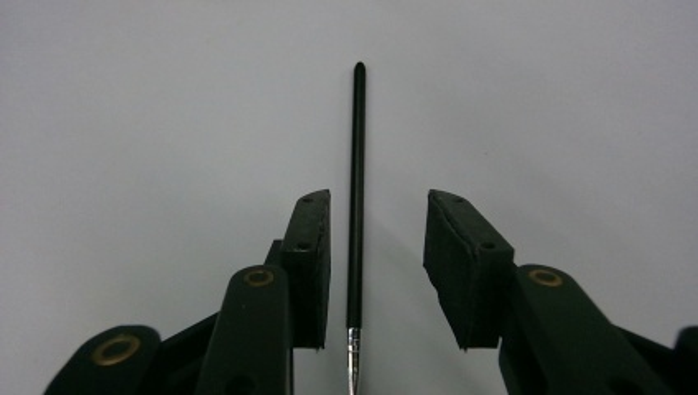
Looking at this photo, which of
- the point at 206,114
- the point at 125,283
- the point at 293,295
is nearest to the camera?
the point at 293,295

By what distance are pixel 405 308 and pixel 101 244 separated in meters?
0.123

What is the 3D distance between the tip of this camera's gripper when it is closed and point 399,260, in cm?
3.7

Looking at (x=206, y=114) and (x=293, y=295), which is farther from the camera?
(x=206, y=114)

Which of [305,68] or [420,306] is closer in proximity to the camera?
[420,306]

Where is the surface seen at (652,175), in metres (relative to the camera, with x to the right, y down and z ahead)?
(0.133, -0.010, 0.155)

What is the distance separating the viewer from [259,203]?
0.147 m

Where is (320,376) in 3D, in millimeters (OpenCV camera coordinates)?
(-10, 65, 130)

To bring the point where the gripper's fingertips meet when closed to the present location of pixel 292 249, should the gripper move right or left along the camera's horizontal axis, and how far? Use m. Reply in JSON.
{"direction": "left", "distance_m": 0.020}

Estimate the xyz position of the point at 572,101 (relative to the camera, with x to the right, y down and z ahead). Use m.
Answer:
(0.104, -0.045, 0.165)

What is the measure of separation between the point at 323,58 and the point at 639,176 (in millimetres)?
151

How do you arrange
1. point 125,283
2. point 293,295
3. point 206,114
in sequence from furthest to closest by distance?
point 206,114, point 125,283, point 293,295

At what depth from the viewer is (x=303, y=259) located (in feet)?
0.240

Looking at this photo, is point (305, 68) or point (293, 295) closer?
point (293, 295)

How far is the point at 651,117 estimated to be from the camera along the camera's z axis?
163mm

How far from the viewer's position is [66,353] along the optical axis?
130 millimetres

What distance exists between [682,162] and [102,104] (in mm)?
259

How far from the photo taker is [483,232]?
7.7cm

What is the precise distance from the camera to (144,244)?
0.141 m

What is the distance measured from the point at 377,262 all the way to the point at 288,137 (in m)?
0.066

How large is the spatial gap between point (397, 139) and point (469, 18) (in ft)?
0.251

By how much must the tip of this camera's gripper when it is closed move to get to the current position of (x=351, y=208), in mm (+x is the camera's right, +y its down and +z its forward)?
(-8, -2, 34)

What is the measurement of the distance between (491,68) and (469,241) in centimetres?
12.5

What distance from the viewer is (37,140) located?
0.153 m

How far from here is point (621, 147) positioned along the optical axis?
15.9 centimetres

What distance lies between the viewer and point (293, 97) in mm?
162

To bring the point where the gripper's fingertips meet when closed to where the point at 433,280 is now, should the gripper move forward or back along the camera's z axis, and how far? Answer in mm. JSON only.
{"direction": "back", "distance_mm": 18}
